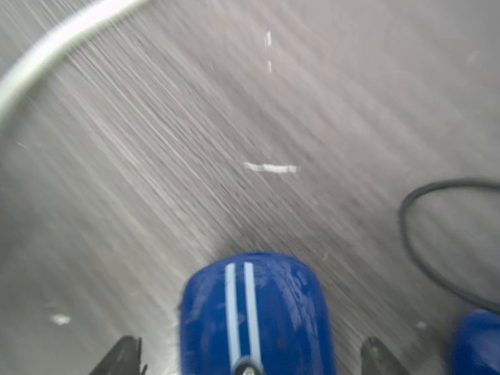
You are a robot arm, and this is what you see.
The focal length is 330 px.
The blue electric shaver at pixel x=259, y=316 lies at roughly 4 inches from the camera.
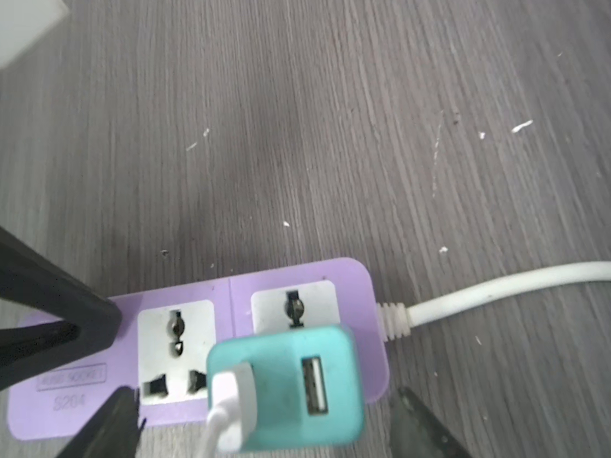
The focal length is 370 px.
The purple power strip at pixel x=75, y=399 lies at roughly 6 inches from the camera.
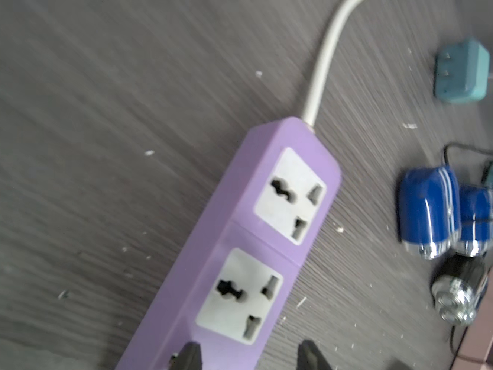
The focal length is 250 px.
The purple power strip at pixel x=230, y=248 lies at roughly 4 inches from the camera.
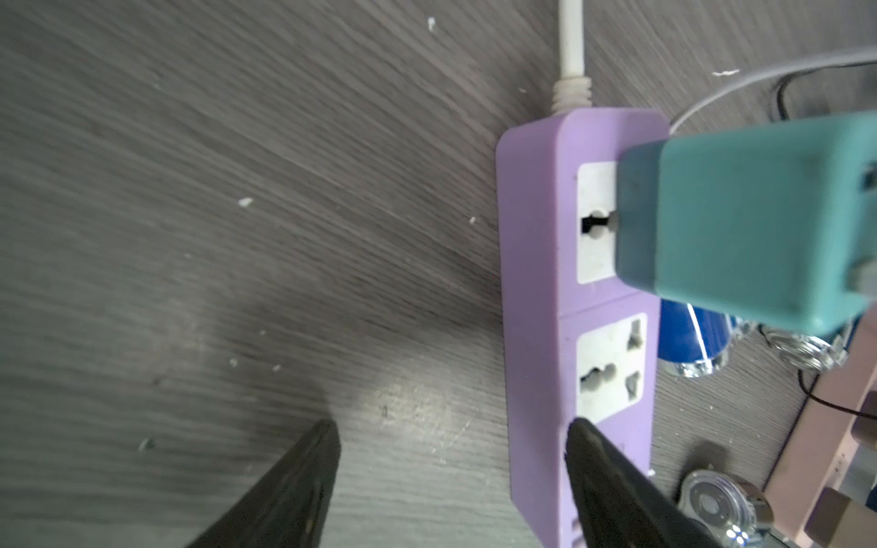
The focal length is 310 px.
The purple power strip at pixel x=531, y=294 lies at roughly 4 inches from the camera.
